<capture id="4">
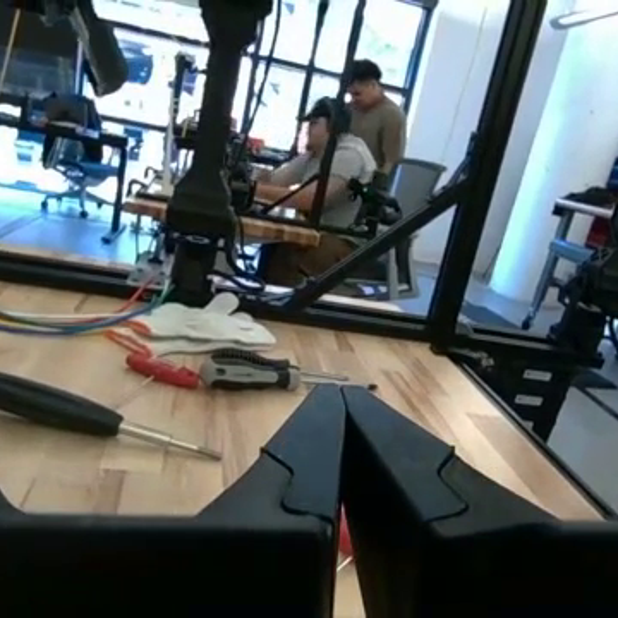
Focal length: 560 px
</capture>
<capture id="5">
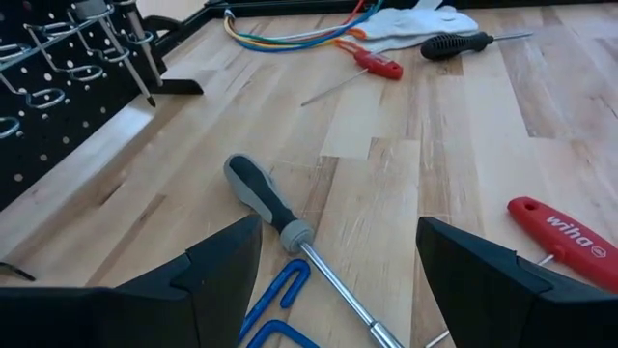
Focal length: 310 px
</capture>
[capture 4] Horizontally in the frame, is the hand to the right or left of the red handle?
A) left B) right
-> B)
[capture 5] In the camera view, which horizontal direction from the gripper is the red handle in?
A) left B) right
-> B)
